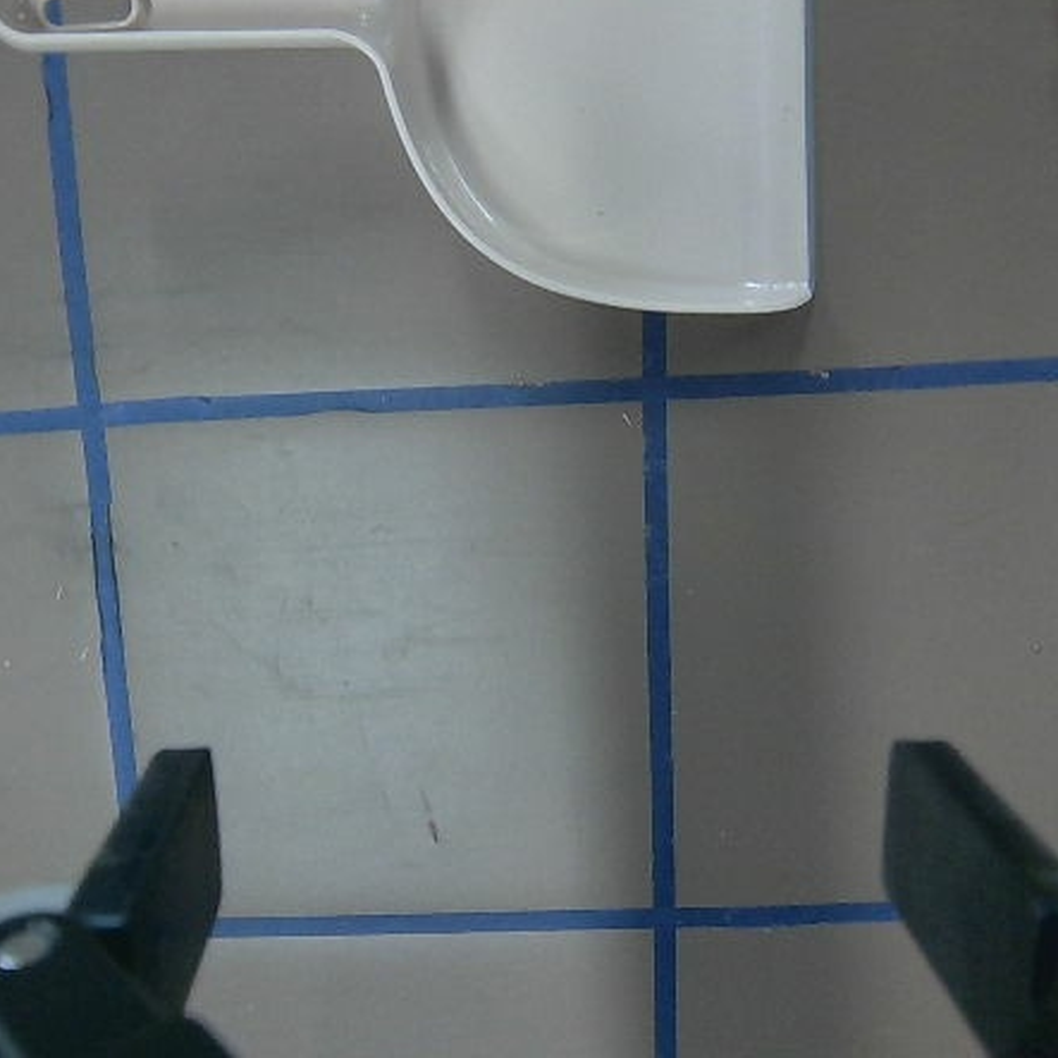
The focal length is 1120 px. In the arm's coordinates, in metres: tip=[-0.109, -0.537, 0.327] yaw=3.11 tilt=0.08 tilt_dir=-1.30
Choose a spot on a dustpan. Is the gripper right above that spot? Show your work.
Dustpan: at (619, 106)
Going straight down, the gripper lands at: (533, 475)
Gap right in the image ~ 0.036 m
Gap up in the image ~ 0.146 m
Image right, in the arm's axes = (cos(yaw), sin(yaw)) = (cos(3.11), sin(3.11)) = (-1.000, 0.032)
Image up, in the arm's axes = (-sin(yaw), cos(yaw)) = (-0.032, -1.000)
Move = gap right * image right + gap up * image up = 0.036 * (-1.000, 0.032) + 0.146 * (-0.032, -1.000) = (-0.041, -0.145) m
Target = tip + move = (-0.109, -0.537) + (-0.041, -0.145) = (-0.150, -0.682) m
Distance to move = sqrt((-0.041)**2 + (-0.145)**2) = 0.151 m
Lined up (within 0.02 m)? 0.151 >= 0.02, so no
